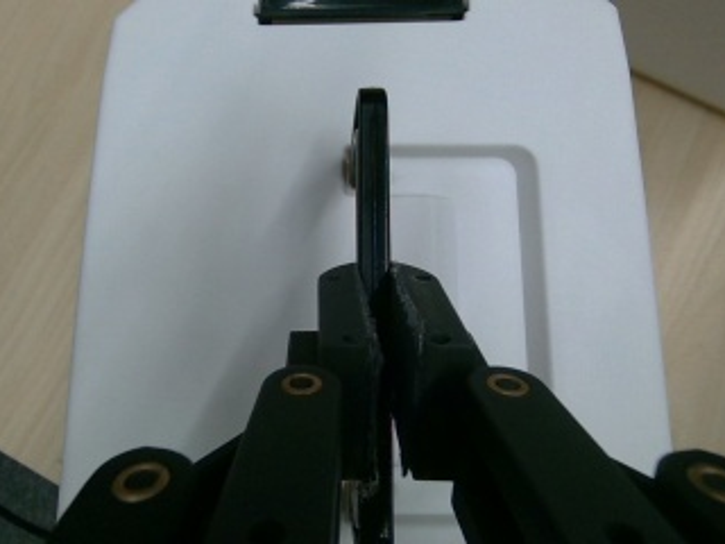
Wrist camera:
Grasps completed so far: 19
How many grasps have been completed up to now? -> 19 grasps
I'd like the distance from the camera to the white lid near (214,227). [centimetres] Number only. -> 17
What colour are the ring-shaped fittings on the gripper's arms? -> They are a brassy gold colour.
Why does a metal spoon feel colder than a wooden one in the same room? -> Metal conducts heat away from your hand faster than wood does.
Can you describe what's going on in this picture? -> A robot gripper is seen from above, reaching over a large pale panel with a recessed shape in it. The panel rests on a surface with a light wood grain, and a dark glossy piece shows at the top edge.
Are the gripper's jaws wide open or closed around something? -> The jaws are closed around a thin, dark object.
